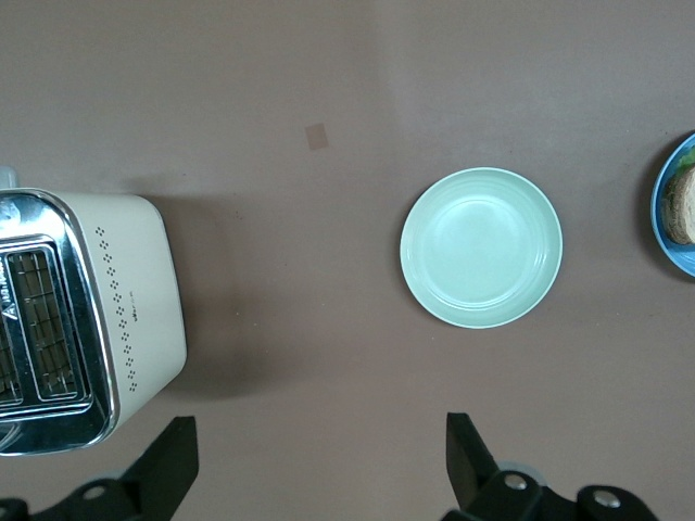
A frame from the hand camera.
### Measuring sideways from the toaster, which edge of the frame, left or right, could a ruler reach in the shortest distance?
left

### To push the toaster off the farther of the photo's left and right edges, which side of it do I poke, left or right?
left

